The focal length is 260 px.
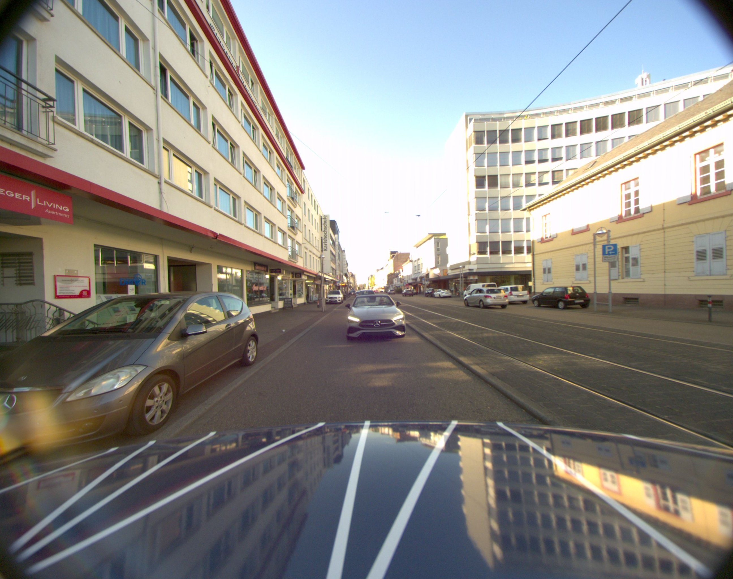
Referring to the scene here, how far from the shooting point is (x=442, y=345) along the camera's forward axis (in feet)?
23.0

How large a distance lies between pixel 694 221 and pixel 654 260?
8.23ft

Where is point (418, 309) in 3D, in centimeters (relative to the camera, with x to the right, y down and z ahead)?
(364, 126, 1864)

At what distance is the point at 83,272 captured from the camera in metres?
6.02

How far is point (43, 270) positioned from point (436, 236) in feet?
207

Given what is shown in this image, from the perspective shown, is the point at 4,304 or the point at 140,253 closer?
the point at 4,304

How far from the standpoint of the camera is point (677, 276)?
13514mm

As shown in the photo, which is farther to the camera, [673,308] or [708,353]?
[673,308]

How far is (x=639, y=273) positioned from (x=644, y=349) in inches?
534

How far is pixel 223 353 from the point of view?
4.36 m

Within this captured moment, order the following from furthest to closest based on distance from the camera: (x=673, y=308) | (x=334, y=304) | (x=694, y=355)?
(x=334, y=304) > (x=673, y=308) > (x=694, y=355)

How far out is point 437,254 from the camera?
57.5 meters

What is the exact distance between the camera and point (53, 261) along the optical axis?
17.8ft

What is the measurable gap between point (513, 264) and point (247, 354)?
131ft

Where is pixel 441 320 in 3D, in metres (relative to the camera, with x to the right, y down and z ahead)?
(3.56, 1.35, 12.51)

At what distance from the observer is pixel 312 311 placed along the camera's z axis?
68.5ft

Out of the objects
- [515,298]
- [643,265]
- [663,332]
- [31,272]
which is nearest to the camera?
[31,272]

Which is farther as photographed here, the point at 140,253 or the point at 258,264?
the point at 258,264

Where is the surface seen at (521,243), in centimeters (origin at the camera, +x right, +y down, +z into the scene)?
(2207, -702, 3714)

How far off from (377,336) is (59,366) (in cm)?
581

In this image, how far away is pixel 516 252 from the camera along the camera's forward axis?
41747 mm

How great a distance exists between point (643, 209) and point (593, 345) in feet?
47.8

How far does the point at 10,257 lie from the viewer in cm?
517
